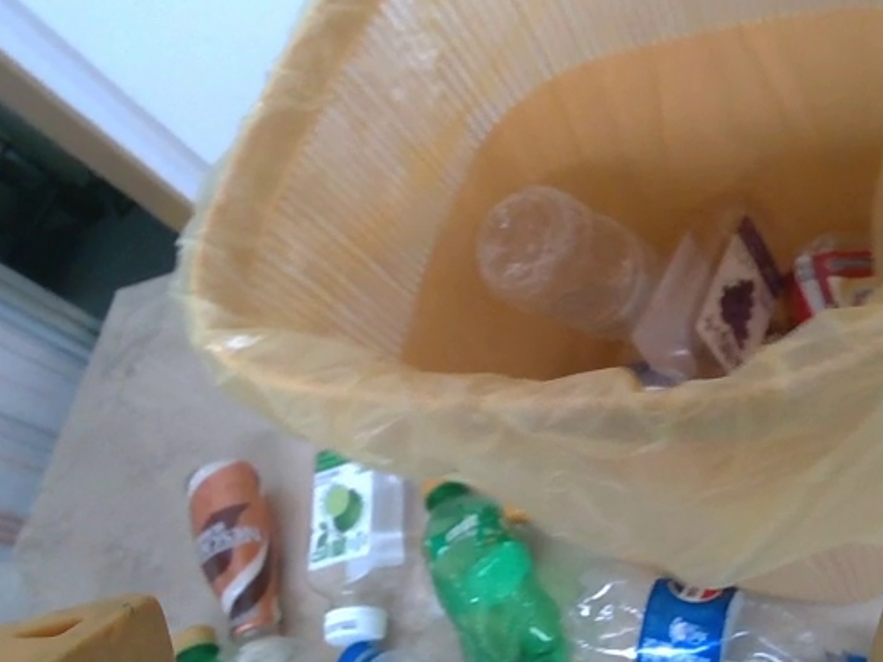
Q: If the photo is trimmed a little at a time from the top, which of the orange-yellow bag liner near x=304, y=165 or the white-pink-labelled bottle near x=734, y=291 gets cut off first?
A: the orange-yellow bag liner
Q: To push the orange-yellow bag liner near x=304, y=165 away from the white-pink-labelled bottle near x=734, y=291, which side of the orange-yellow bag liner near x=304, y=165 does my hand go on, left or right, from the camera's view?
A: right
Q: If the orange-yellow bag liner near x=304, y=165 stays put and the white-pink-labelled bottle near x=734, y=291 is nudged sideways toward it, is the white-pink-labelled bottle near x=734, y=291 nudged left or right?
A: left
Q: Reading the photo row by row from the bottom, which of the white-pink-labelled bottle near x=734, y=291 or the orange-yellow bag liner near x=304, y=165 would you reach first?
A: the white-pink-labelled bottle
